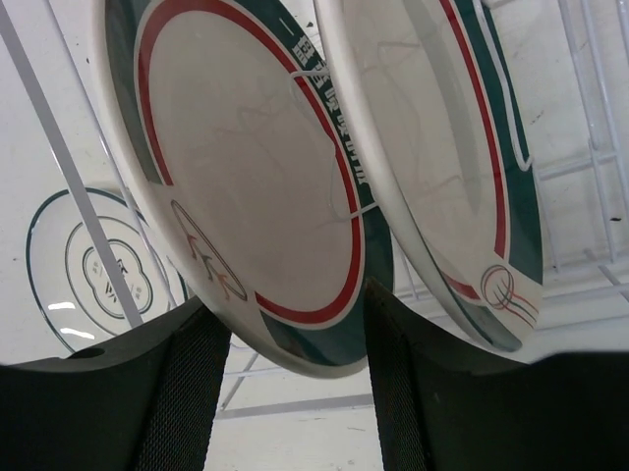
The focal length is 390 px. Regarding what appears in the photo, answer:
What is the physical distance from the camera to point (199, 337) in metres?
0.100

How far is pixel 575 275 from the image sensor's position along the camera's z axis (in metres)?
0.255

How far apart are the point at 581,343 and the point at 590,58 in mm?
185

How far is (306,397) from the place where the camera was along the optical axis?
14.00 inches

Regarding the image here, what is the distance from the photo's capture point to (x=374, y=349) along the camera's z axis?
0.373ft

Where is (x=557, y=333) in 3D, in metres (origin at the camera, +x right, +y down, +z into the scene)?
(0.171, 0.065, 0.268)

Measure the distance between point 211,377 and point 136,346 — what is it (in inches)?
1.47

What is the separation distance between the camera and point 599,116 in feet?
0.747

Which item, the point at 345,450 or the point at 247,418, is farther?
the point at 247,418

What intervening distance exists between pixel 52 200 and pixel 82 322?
0.453ft

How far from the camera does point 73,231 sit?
0.392 m

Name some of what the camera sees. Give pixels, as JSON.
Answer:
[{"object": "green-banded plate", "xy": [247, 167]}]

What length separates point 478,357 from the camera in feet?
0.239

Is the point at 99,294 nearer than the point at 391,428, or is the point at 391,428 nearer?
the point at 391,428

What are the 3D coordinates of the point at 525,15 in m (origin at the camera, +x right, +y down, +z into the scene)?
(0.125, -0.135, 0.226)

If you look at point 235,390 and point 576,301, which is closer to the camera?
point 576,301

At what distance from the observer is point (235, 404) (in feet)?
1.268

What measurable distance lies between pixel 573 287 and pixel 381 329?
0.220 meters
